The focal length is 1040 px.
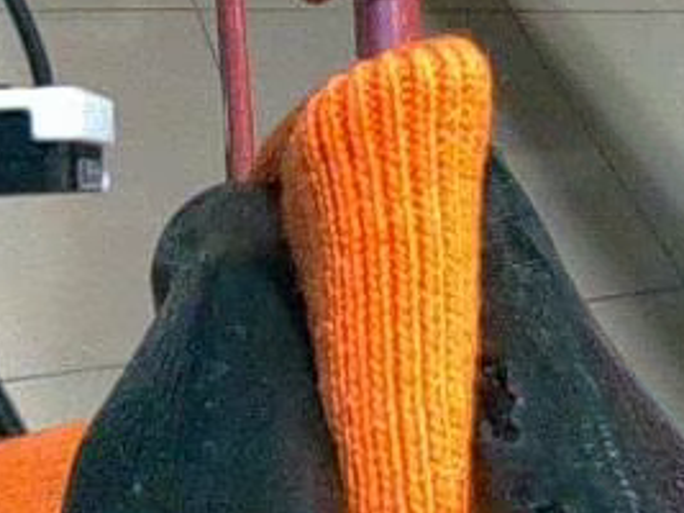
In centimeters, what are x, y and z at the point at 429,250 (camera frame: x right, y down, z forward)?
(0.5, 0.0, 6.4)

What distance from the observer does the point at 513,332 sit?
0.068 metres

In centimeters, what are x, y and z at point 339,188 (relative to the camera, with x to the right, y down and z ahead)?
(0.0, -0.4, 6.5)

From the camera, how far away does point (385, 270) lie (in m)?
0.064

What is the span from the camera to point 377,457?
0.062 m

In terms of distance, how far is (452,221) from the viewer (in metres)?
0.065

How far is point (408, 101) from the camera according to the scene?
0.065 m

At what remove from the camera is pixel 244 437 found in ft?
0.198

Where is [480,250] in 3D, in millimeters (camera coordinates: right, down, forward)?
(9, -1, 68)

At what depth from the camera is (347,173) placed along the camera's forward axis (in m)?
0.065

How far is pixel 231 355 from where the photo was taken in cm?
6.5

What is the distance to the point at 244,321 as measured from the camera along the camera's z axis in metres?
0.067
